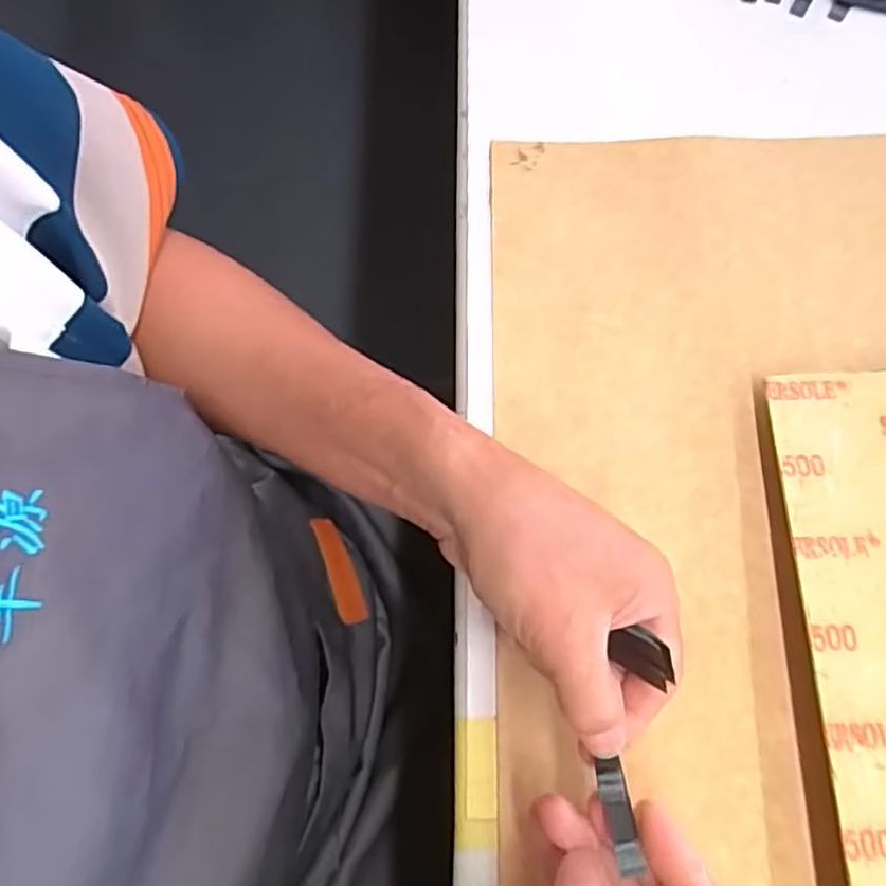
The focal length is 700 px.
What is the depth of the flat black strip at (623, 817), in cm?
24.5
